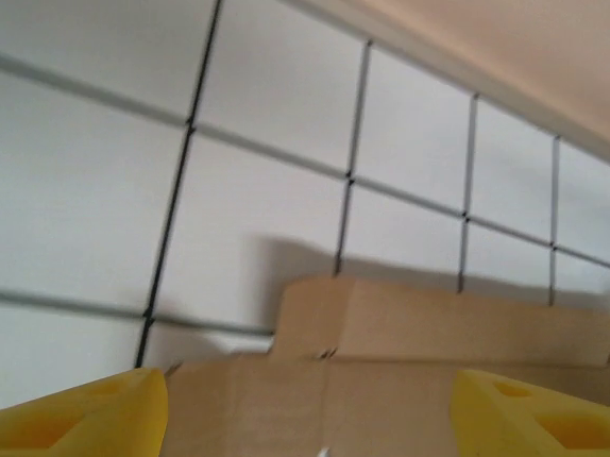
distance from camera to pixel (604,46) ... 30.9 cm.
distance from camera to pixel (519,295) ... 31.8 cm.
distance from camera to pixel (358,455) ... 23.9 cm.
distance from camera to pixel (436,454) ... 26.3 cm.
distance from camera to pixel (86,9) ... 20.5 cm.
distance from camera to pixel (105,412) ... 7.0 cm.
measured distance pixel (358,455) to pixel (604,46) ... 33.2 cm.
